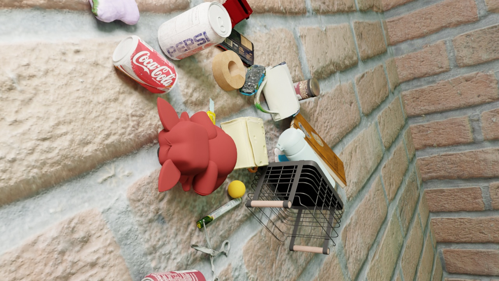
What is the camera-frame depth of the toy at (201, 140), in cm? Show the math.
Edges: (200, 111), (199, 195)
True size parallel to the image plane: about 15.4 cm
Apparent size = sqrt((200 - 199)^2 + (195 - 111)^2) = 84 px
Focal length: about 360 px
Distance from the camera = focal length * true size / apparent size = 360 * 15.4 / 84 = 66.0 cm
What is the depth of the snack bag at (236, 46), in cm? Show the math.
Edges: (221, 42), (253, 64)
True size parallel to the image plane: about 9.8 cm
Apparent size = sqrt((253 - 221)^2 + (64 - 42)^2) = 39 px
Distance from the camera = focal length * true size / apparent size = 360 * 9.8 / 39 = 90.5 cm
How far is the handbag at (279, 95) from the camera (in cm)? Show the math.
Edges: (266, 67), (283, 119)
True size parallel to the image plane: about 14.9 cm
Apparent size = sqrt((283 - 266)^2 + (119 - 67)^2) = 55 px
Distance from the camera = focal length * true size / apparent size = 360 * 14.9 / 55 = 97.5 cm
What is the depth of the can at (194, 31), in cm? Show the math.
Edges: (160, 47), (228, 13)
True size parallel to the image plane: about 14.8 cm
Apparent size = sqrt((228 - 160)^2 + (47 - 13)^2) = 76 px
Distance from the camera = focal length * true size / apparent size = 360 * 14.8 / 76 = 70.1 cm
